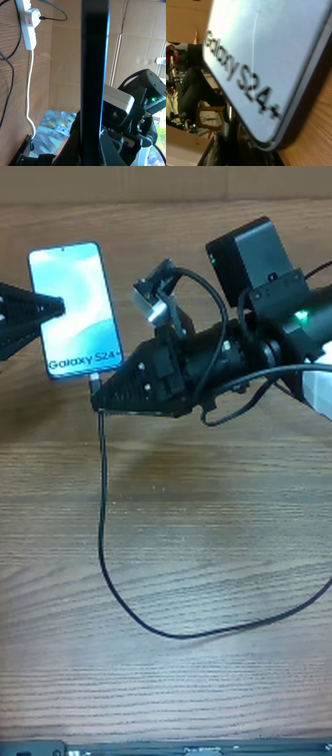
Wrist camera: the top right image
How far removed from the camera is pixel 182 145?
336 mm

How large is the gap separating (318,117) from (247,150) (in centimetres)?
31.3

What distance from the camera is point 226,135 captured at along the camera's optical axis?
0.277ft

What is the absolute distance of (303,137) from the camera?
39.7cm

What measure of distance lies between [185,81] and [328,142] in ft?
5.508

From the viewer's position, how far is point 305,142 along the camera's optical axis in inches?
15.39

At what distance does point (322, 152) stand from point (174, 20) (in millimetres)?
641

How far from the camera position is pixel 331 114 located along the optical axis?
0.336 meters

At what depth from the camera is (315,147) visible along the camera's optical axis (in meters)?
0.370

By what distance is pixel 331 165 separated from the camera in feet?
1.109

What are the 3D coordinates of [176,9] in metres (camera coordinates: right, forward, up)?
(-0.265, 0.671, 0.269)

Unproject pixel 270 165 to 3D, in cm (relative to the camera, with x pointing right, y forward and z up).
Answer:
(5.0, 46.0, -19.5)

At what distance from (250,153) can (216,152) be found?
1.3 centimetres

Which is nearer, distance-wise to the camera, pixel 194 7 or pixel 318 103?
pixel 318 103

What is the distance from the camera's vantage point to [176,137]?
33.7 cm

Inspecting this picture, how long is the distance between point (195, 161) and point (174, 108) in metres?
1.682

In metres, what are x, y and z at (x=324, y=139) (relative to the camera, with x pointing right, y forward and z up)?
(0.133, 0.350, -0.099)

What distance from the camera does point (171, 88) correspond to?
7.402 feet

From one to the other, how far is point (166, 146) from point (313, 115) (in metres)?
0.271
